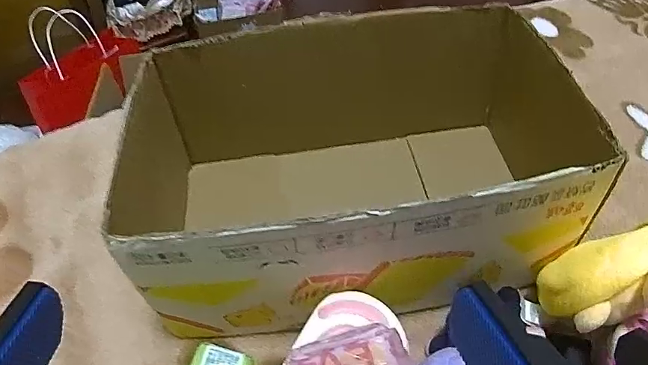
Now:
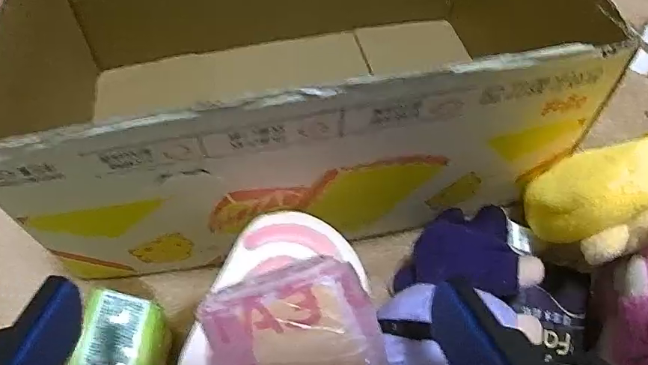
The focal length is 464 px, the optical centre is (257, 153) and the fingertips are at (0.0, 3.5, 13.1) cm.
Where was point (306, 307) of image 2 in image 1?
[364, 357]
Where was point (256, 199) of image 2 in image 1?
[328, 282]
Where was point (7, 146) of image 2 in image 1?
[153, 238]
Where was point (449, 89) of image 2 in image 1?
[470, 207]
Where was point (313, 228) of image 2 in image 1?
[369, 303]
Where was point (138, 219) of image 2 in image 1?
[236, 293]
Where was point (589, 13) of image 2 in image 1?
[592, 132]
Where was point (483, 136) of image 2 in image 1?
[500, 235]
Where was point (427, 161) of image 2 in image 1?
[458, 255]
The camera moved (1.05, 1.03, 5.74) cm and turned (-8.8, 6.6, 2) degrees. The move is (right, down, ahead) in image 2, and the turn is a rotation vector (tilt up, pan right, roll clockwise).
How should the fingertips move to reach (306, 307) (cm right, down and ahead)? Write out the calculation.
In image 1: (364, 357)
Lens distortion: too large to triangulate
Estimated depth ~ 11.4 cm
Right of the camera ~ 1.3 cm
Down from the camera ~ 3.9 cm
From the fingertips = (right, down, depth) - fingertips = (1.3, 3.9, 11.4) - (0.0, 3.5, 13.1) = (1.3, 0.4, -1.7) cm
If I closed now, would that point be between the fingertips? yes
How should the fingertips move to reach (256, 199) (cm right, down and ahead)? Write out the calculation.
In image 1: (328, 282)
Lens distortion: too large to triangulate
Estimated depth ~ 16.4 cm
Right of the camera = (x - centre x) * depth / focal length = (256 - 257) * 16.4 / 464 = 0.0 cm
Down from the camera = (y - centre y) * depth / focal length = (199 - 153) * 16.4 / 464 = 1.6 cm
From the fingertips = (right, down, depth) - fingertips = (0.0, 1.6, 16.4) - (0.0, 3.5, 13.1) = (0.0, -1.9, 3.3) cm
If I closed now, would that point be between the fingertips? no
